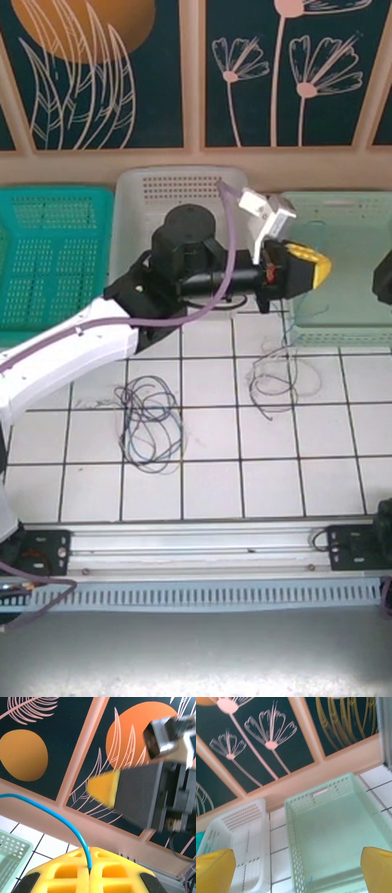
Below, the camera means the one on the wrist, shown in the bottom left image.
[request] How far off is the surface at (153, 829) from the surface at (4, 722)? Reply in plain English.
[reply] 55.4 cm or so.
[request] Depth of the surface at (181, 844) from the viewer? Reply in plain English.
[reply] Estimated at 64.1 cm.
[request] depth of the surface at (67, 771) relative to the surface at (168, 789), how much more
Reply in plain English.
[reply] My estimate is 40.1 cm.
[request] Find the distance between the surface at (181, 844) and the surface at (132, 876). Reply in plain English.
[reply] They're about 67.4 cm apart.
[request] How far do you reckon the surface at (35, 861) is from the surface at (67, 771)? Reply in plain English.
[reply] Best guess: 30.4 cm.
